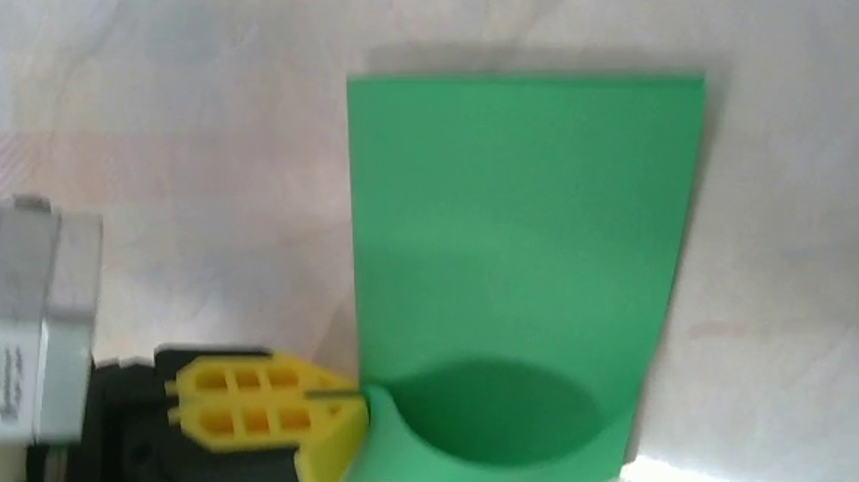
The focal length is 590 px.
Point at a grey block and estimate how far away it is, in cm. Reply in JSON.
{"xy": [20, 327], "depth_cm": 11.8}
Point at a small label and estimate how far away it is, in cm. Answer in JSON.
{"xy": [5, 363], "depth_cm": 12.1}
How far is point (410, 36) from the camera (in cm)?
16.7
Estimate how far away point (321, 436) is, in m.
0.180
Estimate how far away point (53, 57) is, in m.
0.359
